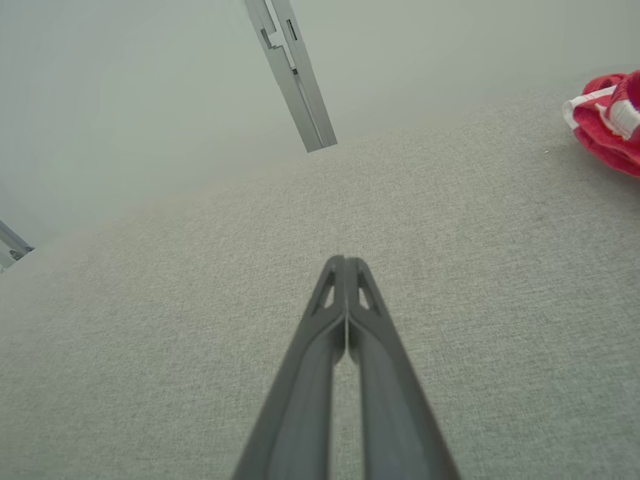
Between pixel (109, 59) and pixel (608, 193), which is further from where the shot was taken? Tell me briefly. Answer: pixel (109, 59)
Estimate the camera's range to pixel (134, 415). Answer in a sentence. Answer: It's about 22.2 centimeters away.
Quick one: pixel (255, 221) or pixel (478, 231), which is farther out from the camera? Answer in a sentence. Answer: Pixel (255, 221) is more distant.
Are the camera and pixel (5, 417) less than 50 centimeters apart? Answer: Yes
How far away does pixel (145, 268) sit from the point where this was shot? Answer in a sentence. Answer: It's roughly 35.0 centimeters from the lens.
